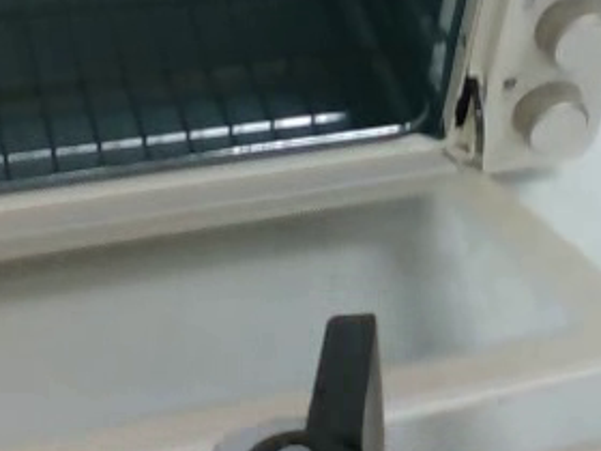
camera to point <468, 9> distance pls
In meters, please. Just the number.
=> 0.654
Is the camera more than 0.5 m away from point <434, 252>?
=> Yes.
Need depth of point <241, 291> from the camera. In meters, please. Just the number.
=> 0.693
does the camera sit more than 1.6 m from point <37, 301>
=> No.
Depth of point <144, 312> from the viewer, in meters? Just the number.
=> 0.675
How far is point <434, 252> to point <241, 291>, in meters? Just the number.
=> 0.113
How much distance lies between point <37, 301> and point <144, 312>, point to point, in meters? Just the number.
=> 0.052
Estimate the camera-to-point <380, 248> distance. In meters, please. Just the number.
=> 0.724
